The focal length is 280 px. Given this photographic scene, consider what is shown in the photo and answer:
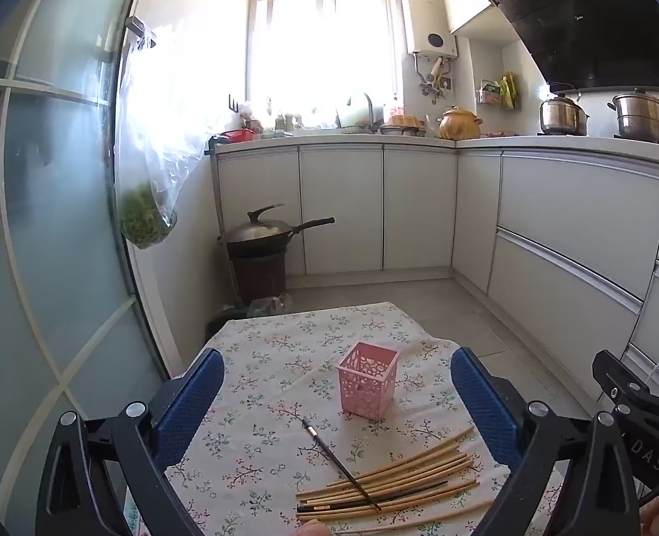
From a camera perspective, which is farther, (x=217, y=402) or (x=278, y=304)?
(x=278, y=304)

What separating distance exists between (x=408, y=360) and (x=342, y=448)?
0.796 ft

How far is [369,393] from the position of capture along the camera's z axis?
37.3cm

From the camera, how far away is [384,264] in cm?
145.6

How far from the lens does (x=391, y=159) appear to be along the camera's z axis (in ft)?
4.123

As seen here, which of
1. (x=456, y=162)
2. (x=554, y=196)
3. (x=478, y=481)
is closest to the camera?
(x=478, y=481)

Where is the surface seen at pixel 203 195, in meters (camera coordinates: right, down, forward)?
(-0.533, -0.305, 1.067)

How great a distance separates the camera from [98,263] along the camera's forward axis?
13.67 inches

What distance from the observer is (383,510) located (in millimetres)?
241

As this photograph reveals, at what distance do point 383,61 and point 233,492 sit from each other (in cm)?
224.1

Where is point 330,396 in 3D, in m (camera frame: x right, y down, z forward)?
(0.001, 0.223, 0.452)

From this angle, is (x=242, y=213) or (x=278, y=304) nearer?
(x=278, y=304)

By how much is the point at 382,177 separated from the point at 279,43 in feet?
4.465

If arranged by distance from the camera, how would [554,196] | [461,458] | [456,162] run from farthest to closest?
[456,162]
[554,196]
[461,458]

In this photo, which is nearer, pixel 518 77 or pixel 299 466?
pixel 299 466

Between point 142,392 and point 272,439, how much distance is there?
298 mm

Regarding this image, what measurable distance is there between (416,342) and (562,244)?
580mm

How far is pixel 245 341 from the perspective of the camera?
60.0 cm

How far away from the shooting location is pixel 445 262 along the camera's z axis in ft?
4.834

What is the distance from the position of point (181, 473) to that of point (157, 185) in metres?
0.421

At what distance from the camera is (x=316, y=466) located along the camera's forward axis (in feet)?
1.044

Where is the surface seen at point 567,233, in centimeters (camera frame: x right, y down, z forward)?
(71.1, -10.7, 61.0)

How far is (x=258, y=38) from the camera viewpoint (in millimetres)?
1495
